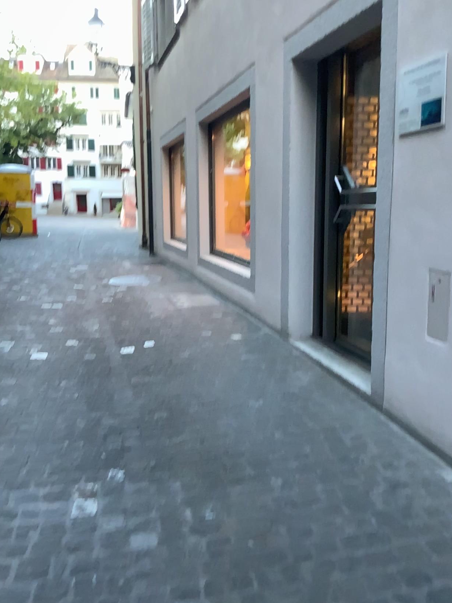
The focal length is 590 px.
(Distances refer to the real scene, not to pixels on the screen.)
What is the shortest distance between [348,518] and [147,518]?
763 millimetres

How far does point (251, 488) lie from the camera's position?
8.09ft

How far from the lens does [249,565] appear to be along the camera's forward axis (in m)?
1.99

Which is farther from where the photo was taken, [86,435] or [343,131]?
[343,131]

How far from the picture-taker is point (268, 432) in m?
2.98

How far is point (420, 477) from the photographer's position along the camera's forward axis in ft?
8.23

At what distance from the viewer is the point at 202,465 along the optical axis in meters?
2.67

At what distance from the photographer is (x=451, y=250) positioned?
245cm

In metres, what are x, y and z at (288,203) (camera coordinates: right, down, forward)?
(0.46, -0.73, 4.37)

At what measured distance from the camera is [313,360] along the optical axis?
4.10 metres

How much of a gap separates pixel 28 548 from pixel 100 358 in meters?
2.29

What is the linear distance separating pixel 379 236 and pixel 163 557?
5.74 feet

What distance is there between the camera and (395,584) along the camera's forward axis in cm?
187

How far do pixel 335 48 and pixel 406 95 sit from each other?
119 cm

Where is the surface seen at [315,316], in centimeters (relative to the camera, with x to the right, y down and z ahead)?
(67, 11, 438)

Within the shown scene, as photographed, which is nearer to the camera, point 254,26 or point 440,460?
point 440,460

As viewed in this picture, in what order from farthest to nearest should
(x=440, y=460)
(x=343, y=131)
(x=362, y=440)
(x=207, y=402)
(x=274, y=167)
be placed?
(x=274, y=167)
(x=343, y=131)
(x=207, y=402)
(x=362, y=440)
(x=440, y=460)

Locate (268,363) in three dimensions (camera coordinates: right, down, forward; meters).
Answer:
(0.30, 0.43, 4.11)

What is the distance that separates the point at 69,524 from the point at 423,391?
1.63 meters

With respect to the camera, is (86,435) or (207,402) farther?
(207,402)

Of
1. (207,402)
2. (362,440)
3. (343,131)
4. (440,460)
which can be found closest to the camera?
(440,460)

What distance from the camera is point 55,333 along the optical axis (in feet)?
16.4

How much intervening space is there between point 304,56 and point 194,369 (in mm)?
2295
